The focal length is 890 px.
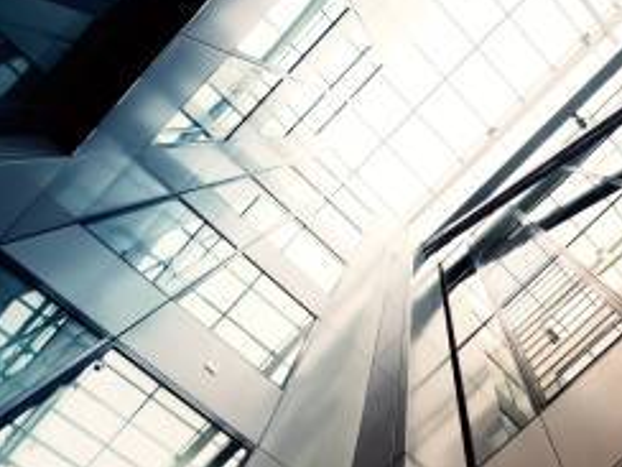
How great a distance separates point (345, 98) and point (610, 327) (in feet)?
29.2

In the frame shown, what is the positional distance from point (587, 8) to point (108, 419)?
24.2 meters

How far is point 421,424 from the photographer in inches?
335

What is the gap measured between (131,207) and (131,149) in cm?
109

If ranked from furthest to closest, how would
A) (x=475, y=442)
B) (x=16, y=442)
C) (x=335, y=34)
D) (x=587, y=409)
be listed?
(x=335, y=34) → (x=475, y=442) → (x=587, y=409) → (x=16, y=442)

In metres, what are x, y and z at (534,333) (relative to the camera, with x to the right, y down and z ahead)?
(2.73, 1.21, 10.62)

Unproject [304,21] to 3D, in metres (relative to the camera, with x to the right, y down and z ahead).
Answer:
(-0.01, -2.11, 9.50)

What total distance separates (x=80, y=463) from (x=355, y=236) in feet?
48.4

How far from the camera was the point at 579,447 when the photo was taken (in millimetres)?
6748

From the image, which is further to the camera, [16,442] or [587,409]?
[587,409]

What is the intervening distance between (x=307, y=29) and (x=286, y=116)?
3262 mm

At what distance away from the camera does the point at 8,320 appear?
6577mm

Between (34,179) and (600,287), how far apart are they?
610 cm

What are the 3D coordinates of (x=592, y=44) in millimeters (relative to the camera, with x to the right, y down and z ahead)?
(8639, -5824, 27028)

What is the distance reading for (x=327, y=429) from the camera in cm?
798

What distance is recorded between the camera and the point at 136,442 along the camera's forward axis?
7192 millimetres

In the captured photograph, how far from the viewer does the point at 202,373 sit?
9.35 m

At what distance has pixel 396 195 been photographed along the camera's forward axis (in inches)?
1176

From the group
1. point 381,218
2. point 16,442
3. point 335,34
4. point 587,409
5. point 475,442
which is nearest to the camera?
point 16,442

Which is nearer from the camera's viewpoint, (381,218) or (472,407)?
(472,407)

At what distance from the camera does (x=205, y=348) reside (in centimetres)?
984

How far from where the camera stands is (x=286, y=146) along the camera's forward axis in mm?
14110
